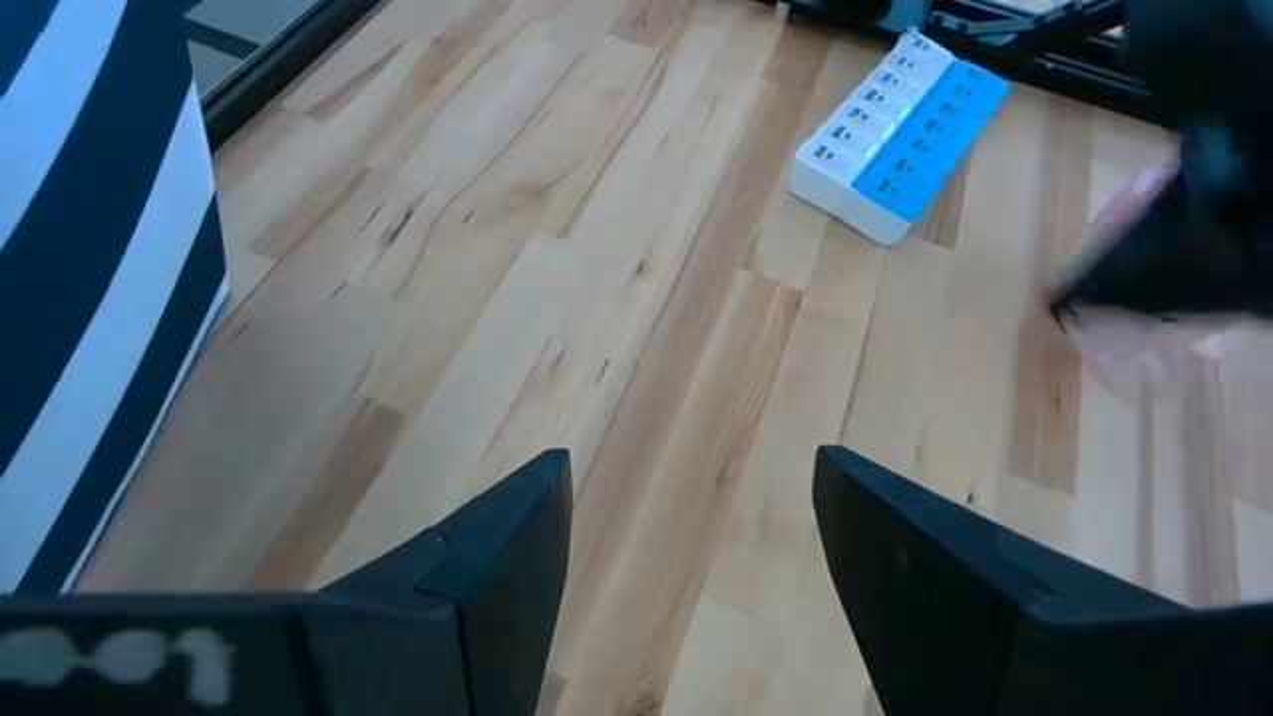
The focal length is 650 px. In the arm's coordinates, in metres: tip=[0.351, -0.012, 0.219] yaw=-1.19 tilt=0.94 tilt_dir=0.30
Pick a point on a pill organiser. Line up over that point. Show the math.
Pill organiser: at (896, 132)
Spot straight below the gripper: (606, 676)
Gap right in the picture ≈ 0.189 m
Gap up in the picture ≈ 0.346 m
Picture right, in the arm's axes = (cos(yaw), sin(yaw)) = (cos(-1.19), sin(-1.19)) = (0.372, -0.928)
Picture up, in the arm's axes = (-sin(yaw), cos(yaw)) = (0.928, 0.372)
Move = gap right × picture right + gap up × picture up = 0.189 × (0.372, -0.928) + 0.346 × (0.928, 0.372) = (0.391, -0.047) m
New position = tip + move = (0.351, -0.012) + (0.391, -0.047) = (0.742, -0.059) m
Length of the move = √(0.391² + (-0.047)²) = 0.394 m
Already lined up (within 0.02 m)? 0.394 ≥ 0.02, so no
